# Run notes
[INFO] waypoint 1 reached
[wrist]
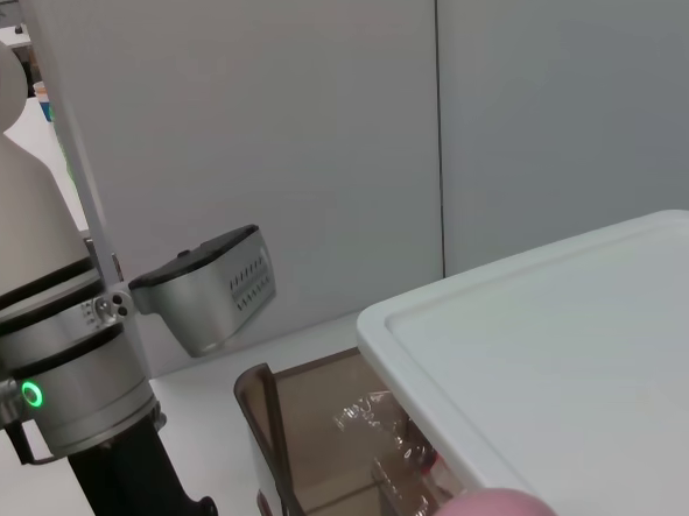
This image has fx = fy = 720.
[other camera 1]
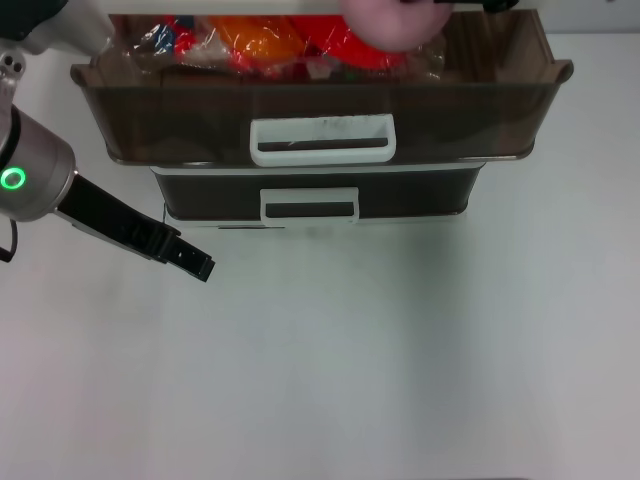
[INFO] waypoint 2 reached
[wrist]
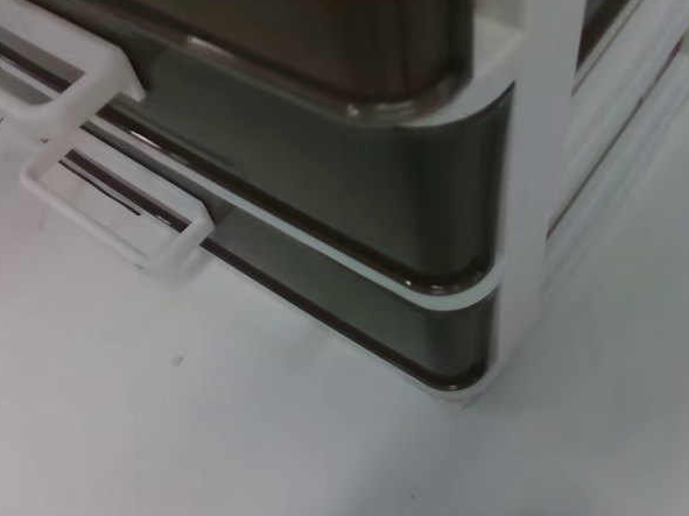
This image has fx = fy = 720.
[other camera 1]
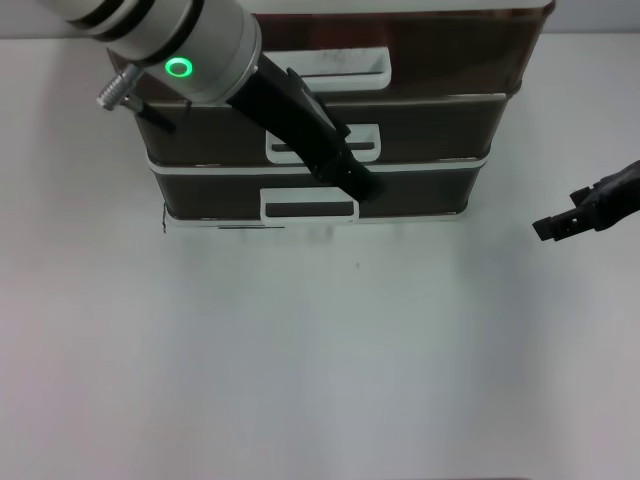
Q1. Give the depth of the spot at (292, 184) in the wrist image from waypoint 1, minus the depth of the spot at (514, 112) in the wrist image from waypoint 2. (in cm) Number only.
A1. 54.9

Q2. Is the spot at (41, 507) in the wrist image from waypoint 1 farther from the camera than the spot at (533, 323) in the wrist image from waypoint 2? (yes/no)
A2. yes

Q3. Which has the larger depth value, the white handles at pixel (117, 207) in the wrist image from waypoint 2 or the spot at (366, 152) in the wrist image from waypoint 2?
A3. white handles at pixel (117, 207) in the wrist image from waypoint 2

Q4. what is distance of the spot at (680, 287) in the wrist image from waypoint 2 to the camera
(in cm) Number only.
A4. 32.5

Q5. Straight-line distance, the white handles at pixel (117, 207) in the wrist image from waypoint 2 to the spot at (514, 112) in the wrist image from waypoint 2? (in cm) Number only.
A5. 27.1

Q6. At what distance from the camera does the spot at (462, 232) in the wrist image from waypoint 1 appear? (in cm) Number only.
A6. 80.7

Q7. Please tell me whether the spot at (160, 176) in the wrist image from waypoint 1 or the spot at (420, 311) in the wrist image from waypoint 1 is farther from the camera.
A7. spot at (160, 176) in the wrist image from waypoint 1

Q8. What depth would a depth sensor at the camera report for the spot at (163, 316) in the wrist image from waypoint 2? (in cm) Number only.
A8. 34.4

